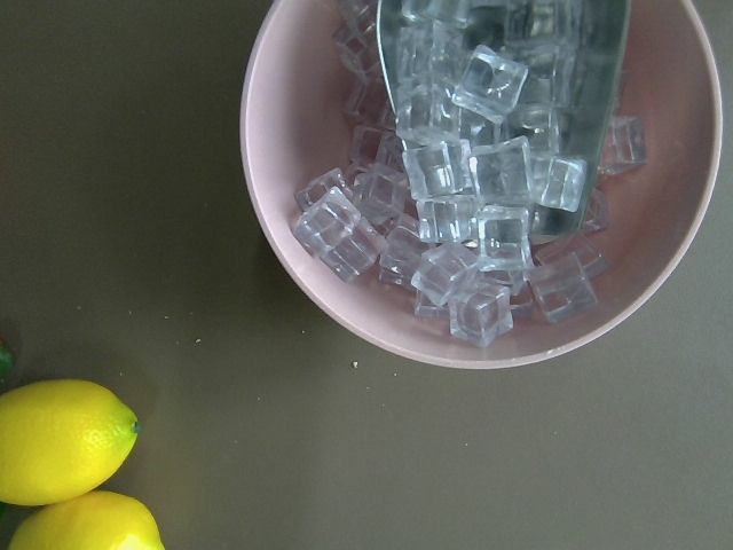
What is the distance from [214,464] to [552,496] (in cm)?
21.3

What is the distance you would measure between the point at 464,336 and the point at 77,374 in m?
0.247

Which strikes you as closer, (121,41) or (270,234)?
(270,234)

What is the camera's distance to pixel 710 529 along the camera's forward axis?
1.074 ft

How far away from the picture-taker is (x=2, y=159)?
0.327 meters

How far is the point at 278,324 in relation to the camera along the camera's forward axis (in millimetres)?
328

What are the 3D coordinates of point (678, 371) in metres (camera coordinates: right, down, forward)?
(0.189, 0.060, 0.322)

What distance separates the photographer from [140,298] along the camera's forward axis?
330 millimetres

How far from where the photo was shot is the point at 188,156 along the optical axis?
0.323 metres

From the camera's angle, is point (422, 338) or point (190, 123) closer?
point (422, 338)

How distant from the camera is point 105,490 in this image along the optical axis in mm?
339

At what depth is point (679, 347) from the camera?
0.320 m

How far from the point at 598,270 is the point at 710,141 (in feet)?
0.235

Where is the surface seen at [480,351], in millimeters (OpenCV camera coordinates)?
(51, 35, 241)

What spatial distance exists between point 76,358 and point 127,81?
0.174m

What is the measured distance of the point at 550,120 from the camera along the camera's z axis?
0.230m

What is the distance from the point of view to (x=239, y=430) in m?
0.334

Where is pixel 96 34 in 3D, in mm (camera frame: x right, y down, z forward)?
(-164, -144, 320)

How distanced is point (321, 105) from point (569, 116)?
12.5 cm

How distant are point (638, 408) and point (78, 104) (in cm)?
39.0

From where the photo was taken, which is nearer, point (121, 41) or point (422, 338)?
point (422, 338)
